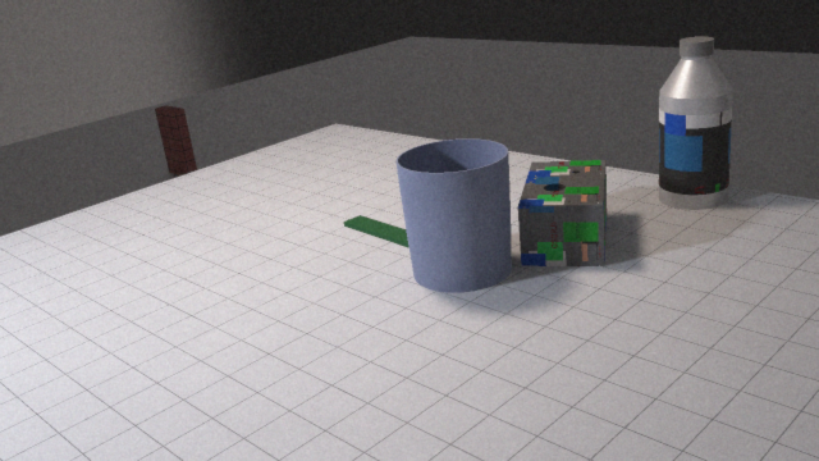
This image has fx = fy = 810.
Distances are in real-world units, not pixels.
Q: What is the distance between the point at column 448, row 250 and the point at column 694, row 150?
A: 26.9 cm
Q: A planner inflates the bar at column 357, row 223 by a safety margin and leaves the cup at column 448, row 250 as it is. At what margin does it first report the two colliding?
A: 2.0 cm
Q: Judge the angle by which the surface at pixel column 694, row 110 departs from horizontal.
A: 90 degrees
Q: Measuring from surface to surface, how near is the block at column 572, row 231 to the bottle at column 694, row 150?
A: 5.9 cm
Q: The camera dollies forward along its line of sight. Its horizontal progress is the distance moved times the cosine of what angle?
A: 22 degrees
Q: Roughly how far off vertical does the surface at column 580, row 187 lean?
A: 90 degrees
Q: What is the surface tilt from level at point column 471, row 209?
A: 88 degrees
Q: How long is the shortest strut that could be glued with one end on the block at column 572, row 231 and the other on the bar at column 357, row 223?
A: 8.5 cm
